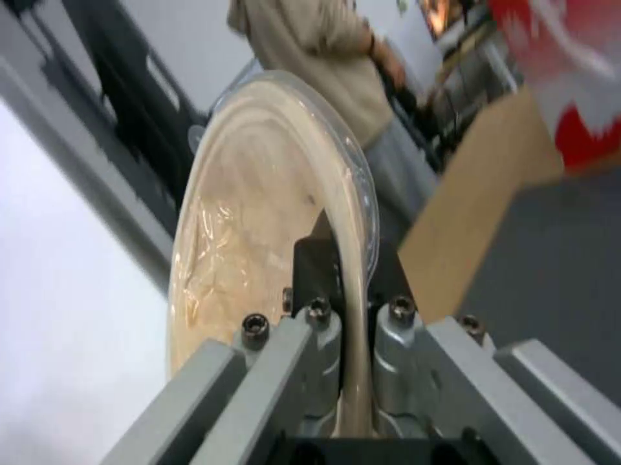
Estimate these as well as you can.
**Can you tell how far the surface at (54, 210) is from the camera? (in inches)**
23.1 in

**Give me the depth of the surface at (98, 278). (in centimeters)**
62.0 cm

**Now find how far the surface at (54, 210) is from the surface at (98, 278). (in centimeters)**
12.1 cm

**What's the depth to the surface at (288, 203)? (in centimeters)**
18.0 cm

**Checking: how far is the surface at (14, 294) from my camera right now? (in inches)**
22.3 in

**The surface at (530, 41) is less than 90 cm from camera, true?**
yes

